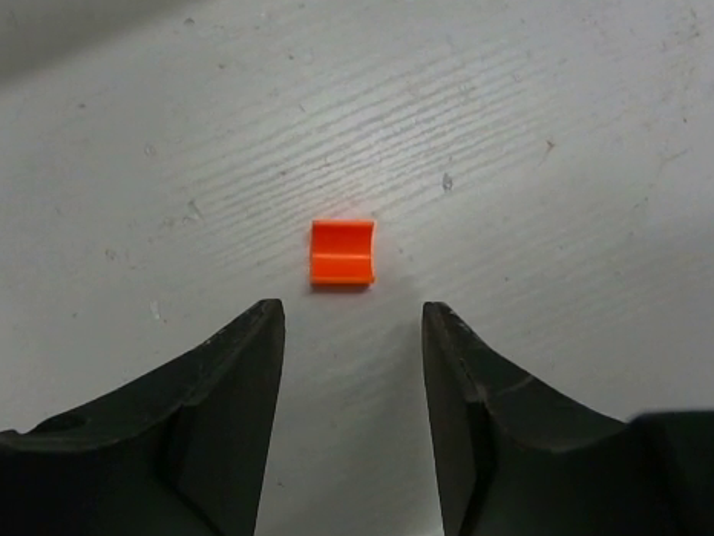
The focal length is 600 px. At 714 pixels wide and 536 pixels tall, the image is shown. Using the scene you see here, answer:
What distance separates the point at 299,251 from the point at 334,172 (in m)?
0.024

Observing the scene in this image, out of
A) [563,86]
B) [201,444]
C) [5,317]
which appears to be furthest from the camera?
[563,86]

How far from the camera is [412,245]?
0.532 ft

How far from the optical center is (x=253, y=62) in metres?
0.162

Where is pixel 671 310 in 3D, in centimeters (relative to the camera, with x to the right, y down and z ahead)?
(9.1, 1.2, 16.8)

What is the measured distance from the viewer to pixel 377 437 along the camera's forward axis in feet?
0.515

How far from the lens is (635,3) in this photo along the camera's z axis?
175 mm

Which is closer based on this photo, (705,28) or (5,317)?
(5,317)

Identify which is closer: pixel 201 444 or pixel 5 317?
pixel 201 444

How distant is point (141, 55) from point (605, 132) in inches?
5.18

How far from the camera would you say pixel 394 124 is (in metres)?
0.164

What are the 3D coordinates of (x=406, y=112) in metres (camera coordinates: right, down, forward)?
(0.014, -0.043, 0.165)

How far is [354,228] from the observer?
154mm

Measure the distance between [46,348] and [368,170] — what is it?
93 mm

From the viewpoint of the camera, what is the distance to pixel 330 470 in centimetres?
15.5

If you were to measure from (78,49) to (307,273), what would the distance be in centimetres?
8.4

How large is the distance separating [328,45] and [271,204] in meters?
0.048

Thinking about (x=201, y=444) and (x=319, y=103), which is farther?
(x=319, y=103)

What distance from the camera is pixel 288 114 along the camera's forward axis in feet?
0.530

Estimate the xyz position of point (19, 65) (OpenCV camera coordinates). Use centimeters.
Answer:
(-8.7, -5.2, 15.6)

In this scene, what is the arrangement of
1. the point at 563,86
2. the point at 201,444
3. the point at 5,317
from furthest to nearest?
the point at 563,86, the point at 5,317, the point at 201,444

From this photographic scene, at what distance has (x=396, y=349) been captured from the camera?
159 mm

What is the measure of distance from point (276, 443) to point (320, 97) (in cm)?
9.2
